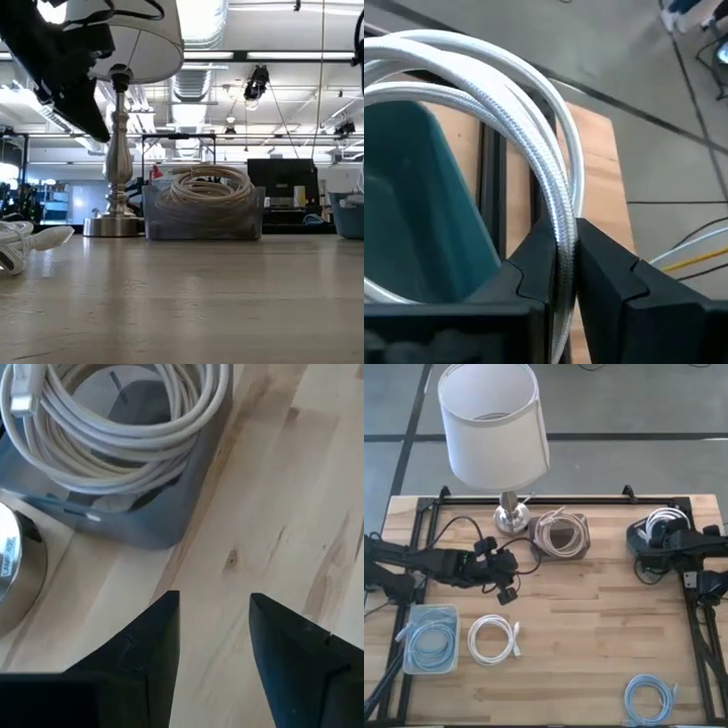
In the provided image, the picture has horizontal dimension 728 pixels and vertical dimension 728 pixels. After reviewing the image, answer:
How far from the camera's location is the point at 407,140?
224 millimetres

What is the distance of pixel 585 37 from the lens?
2188 millimetres

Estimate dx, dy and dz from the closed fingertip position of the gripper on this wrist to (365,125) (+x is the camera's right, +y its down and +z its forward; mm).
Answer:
(-126, -55, 101)

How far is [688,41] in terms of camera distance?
10.677 ft

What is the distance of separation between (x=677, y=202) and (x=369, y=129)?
1873 mm

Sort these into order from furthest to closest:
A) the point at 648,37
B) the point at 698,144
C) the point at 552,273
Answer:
the point at 648,37
the point at 698,144
the point at 552,273

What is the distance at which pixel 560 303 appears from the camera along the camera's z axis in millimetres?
90

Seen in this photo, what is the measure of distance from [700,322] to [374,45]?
0.106 m

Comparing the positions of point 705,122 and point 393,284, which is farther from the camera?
point 705,122

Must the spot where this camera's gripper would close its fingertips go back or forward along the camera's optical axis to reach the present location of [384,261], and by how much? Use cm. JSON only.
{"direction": "forward", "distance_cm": 11.7}

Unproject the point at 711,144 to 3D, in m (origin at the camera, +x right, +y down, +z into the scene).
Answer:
(1.292, -0.289, 2.588)

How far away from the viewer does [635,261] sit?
77 mm

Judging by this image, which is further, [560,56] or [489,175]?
[560,56]

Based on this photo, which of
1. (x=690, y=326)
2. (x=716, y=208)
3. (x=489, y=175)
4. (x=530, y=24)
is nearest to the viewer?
(x=690, y=326)

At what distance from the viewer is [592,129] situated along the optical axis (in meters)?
0.421

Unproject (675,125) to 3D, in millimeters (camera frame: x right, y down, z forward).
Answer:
(935, -405, 2384)

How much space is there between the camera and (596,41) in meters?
2.262

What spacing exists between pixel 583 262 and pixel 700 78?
3381 mm

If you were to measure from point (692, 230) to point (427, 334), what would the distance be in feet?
6.808

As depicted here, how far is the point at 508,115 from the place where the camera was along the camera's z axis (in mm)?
91

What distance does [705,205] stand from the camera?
2119 mm

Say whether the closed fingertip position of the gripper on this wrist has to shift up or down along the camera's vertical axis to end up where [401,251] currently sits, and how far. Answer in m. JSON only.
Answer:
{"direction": "down", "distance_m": 0.032}

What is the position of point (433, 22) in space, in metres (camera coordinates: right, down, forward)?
(-0.514, -0.730, 1.474)

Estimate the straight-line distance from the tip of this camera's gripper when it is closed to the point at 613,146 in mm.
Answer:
336

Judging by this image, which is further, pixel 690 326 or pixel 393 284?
pixel 393 284

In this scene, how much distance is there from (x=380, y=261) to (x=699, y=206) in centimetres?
213.2

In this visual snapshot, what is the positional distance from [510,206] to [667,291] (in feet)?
0.785
